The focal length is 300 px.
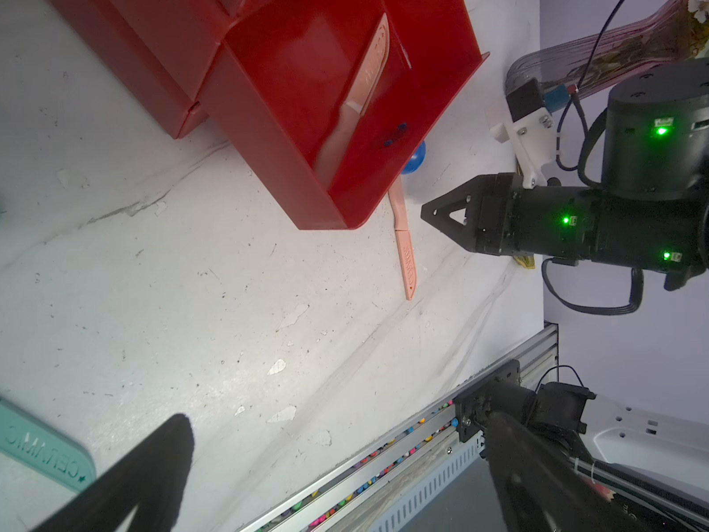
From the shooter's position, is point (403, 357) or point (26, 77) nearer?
point (26, 77)

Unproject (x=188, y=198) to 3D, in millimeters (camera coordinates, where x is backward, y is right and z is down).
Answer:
(-231, -131, -50)

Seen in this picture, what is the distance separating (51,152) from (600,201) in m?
0.387

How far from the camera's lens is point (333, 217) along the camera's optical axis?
16.0 cm

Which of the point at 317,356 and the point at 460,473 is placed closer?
the point at 317,356

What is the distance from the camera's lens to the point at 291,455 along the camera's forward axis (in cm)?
29.7

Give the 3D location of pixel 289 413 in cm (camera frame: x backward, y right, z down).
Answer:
(-29.3, -6.5, 13.6)

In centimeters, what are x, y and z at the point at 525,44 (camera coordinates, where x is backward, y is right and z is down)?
(-57.5, 32.4, -39.3)

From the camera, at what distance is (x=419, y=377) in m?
0.415

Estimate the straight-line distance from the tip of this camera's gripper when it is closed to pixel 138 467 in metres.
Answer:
0.055

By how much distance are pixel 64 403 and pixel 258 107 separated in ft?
0.721

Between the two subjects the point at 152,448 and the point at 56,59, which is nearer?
the point at 152,448

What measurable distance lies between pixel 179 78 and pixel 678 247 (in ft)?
1.054

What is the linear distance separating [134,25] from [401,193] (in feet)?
0.958

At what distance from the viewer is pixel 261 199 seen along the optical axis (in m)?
0.267

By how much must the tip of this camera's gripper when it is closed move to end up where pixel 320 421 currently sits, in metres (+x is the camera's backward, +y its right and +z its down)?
(-0.220, -0.034, 0.105)

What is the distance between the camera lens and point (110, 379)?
0.205 meters

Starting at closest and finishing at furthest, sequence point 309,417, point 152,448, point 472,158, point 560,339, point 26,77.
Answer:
1. point 152,448
2. point 26,77
3. point 309,417
4. point 472,158
5. point 560,339

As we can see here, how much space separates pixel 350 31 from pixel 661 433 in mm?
503

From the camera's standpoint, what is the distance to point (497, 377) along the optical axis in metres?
0.527

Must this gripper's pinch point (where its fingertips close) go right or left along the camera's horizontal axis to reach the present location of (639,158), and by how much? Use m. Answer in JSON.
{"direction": "right", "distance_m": 0.180}

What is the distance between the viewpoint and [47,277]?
0.183 meters

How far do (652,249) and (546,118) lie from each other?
0.132m

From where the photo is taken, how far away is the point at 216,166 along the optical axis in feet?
0.795

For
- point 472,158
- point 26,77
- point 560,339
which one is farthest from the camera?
point 560,339

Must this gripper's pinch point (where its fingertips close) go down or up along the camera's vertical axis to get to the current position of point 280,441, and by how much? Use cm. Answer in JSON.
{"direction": "down", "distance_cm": 11.0}

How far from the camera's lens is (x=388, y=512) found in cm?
38.6
